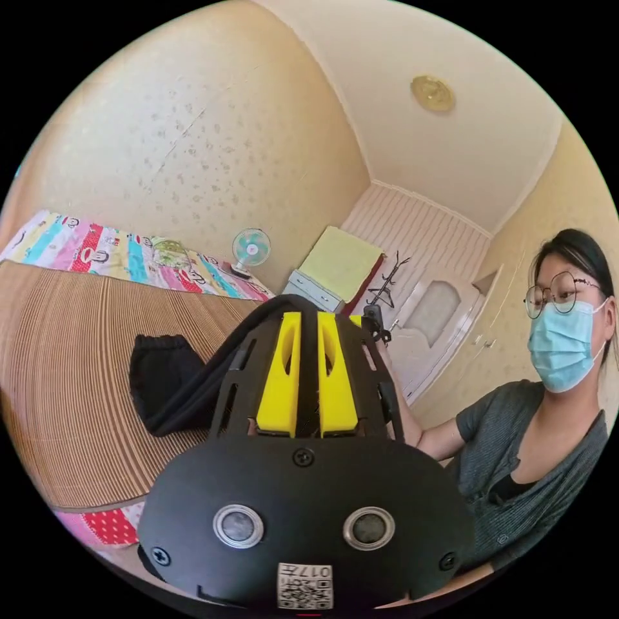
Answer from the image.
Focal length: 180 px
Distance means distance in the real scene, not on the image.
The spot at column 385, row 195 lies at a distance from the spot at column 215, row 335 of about 336.7 centimeters.
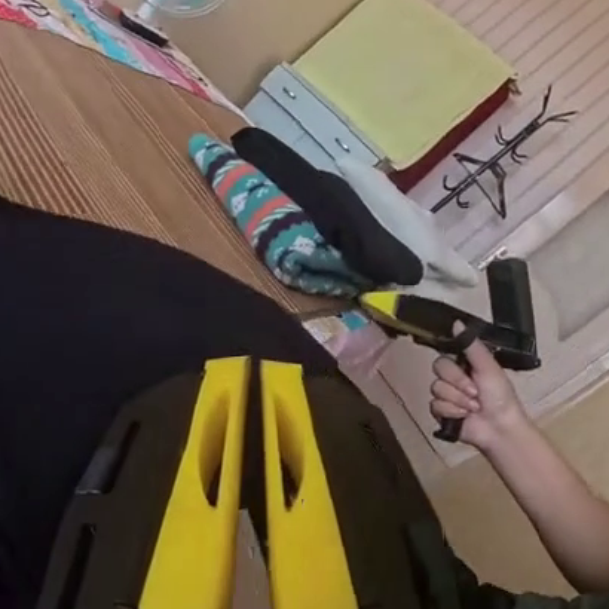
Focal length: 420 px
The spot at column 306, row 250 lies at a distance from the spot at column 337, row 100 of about 193.9 centimeters.
